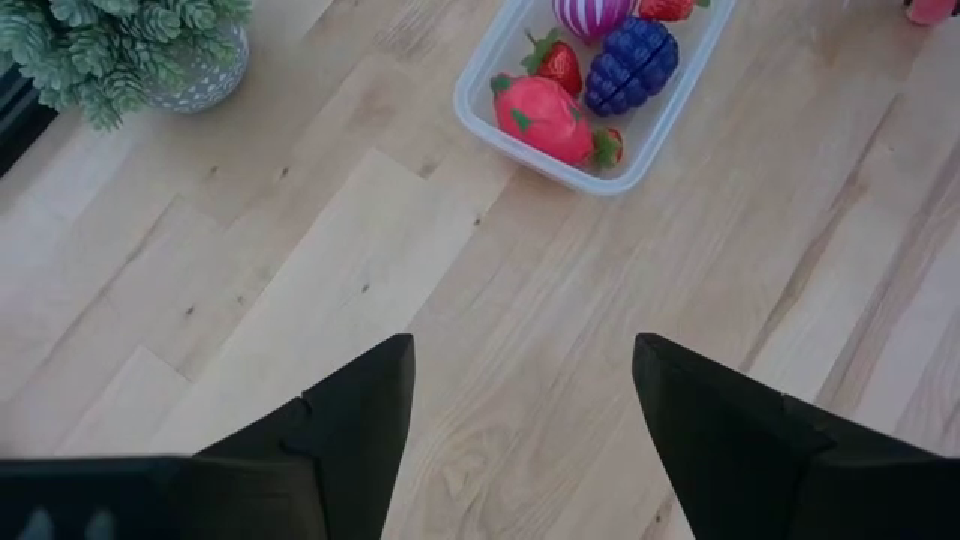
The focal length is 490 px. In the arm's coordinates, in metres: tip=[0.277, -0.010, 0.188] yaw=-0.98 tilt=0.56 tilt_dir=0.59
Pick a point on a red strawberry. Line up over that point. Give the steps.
Red strawberry: pixel (551, 62)
Spot straight below the gripper: (500, 370)
Offset right in the picture ≈ 0.033 m
Offset up in the picture ≈ 0.192 m
Picture right, in the arm's axes = (cos(yaw), sin(yaw)) = (cos(-0.98), sin(-0.98)) = (0.557, -0.830)
Picture up, in the arm's axes = (-sin(yaw), cos(yaw)) = (0.830, 0.557)
Move = offset right * picture right + offset up * picture up = 0.033 * (0.557, -0.830) + 0.192 * (0.830, 0.557) = (0.178, 0.080) m
Target = tip + move = (0.277, -0.010) + (0.178, 0.080) = (0.455, 0.070) m
Length of the move = sqrt(0.178^2 + 0.080^2) = 0.195 m
Already lined up (within 0.02 m)? 0.195 >= 0.02, so no
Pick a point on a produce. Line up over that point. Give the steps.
Produce: pixel (635, 65)
Spot straight below the gripper: (500, 370)
Offset right in the picture ≈ 0.081 m
Offset up in the picture ≈ 0.180 m
Picture right, in the arm's axes = (cos(yaw), sin(yaw)) = (cos(-0.98), sin(-0.98)) = (0.557, -0.830)
Picture up, in the arm's axes = (-sin(yaw), cos(yaw)) = (0.830, 0.557)
Move = offset right * picture right + offset up * picture up = 0.081 * (0.557, -0.830) + 0.180 * (0.830, 0.557) = (0.195, 0.033) m
Target = tip + move = (0.277, -0.010) + (0.195, 0.033) = (0.472, 0.023) m
Length of the move = sqrt(0.195^2 + 0.033^2) = 0.198 m
Already lined up (within 0.02 m)? 0.198 >= 0.02, so no
